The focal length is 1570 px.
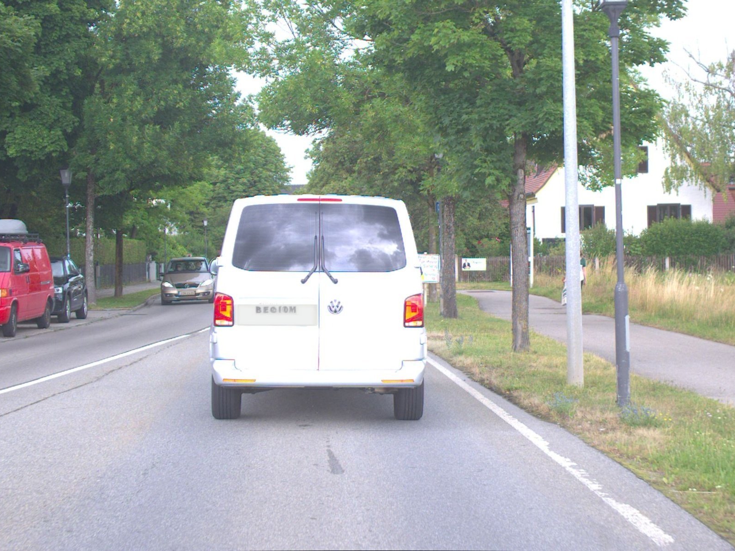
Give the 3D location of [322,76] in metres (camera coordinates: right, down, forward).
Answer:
(-0.91, -3.99, 31.75)

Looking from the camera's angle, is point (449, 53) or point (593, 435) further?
point (449, 53)

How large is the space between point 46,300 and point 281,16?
7.56m

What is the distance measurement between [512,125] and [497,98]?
412mm

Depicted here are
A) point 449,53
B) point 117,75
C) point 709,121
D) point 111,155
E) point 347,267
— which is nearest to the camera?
point 347,267

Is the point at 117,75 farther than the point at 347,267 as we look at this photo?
Yes

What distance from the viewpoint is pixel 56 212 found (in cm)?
5956

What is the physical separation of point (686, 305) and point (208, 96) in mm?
18841

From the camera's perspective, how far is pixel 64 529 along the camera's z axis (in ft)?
27.7

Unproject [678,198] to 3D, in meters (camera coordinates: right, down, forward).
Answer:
(14.33, -3.55, 72.60)

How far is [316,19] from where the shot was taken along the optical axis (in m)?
32.8

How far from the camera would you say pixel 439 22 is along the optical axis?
21.6 meters

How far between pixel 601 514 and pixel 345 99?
76.0ft

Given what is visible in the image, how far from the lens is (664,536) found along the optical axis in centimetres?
838

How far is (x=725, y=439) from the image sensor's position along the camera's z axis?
40.1 ft

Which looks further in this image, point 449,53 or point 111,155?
point 111,155

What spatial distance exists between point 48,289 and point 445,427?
20.5 m

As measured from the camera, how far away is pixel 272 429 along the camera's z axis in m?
13.1

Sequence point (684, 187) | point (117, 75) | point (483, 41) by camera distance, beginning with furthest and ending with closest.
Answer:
point (684, 187) > point (117, 75) > point (483, 41)

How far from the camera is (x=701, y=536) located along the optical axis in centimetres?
850

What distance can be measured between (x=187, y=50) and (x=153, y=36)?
2912 mm

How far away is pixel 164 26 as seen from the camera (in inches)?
1752

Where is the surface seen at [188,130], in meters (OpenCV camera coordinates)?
(-5.20, -4.18, 45.64)
